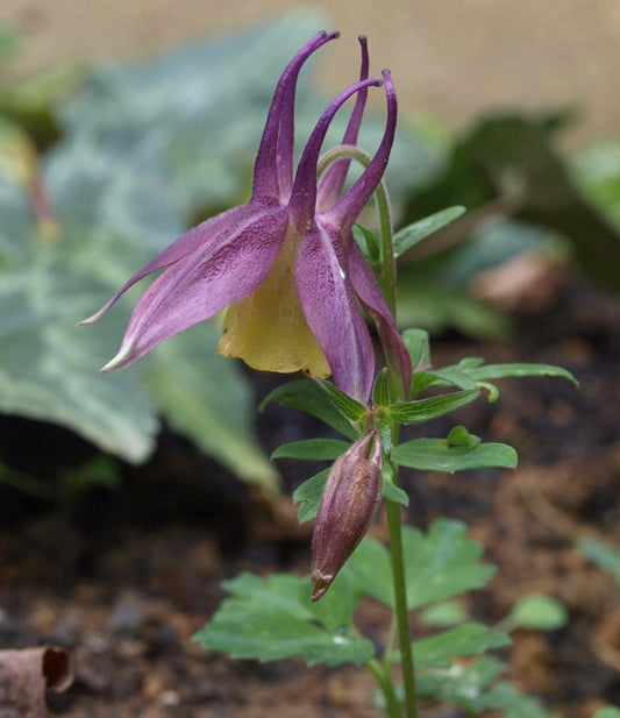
Between the lobed leaf at <285, 623> and the green leaflet at <453, 455>, the lens is nearest to the green leaflet.
The distance between the lens and the green stem at <392, 509> is 20.0 cm.
The longest measurement of the columbine flower at <279, 256> is around 3.9 cm.
The segment joining the green stem at <392, 509> and the green leaflet at <453, 455> has a length of 1.5 cm.
At full length, the veined purple petal at <202, 284> measures close to 2.7 cm.
